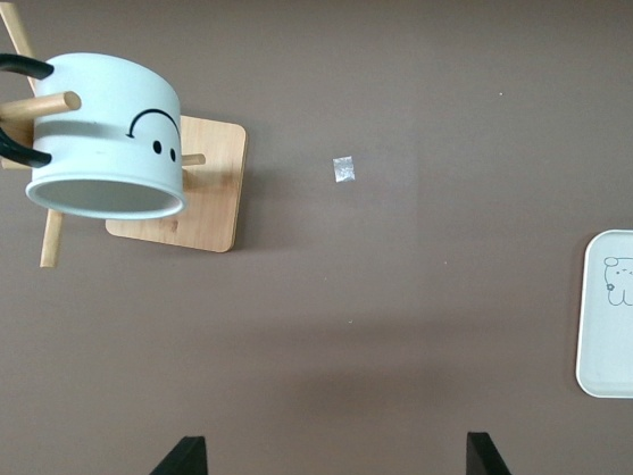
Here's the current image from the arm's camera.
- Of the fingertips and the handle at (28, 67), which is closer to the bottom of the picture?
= The fingertips
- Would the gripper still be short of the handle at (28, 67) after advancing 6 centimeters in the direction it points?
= Yes
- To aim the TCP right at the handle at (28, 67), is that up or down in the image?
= up
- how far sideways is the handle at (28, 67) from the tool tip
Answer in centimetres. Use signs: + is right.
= -19
